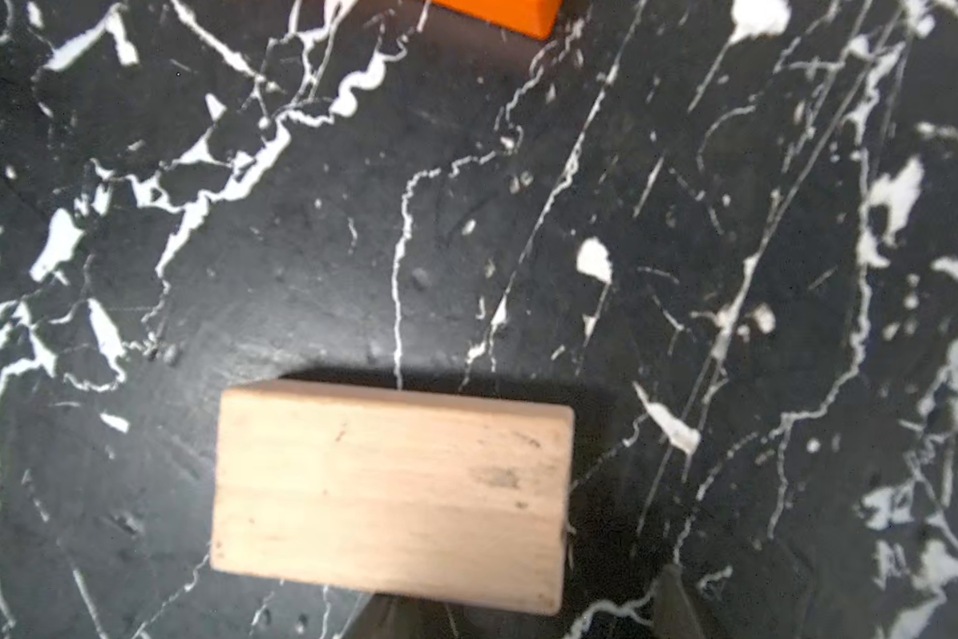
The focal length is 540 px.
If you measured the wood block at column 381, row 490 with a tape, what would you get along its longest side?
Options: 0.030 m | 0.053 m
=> 0.053 m
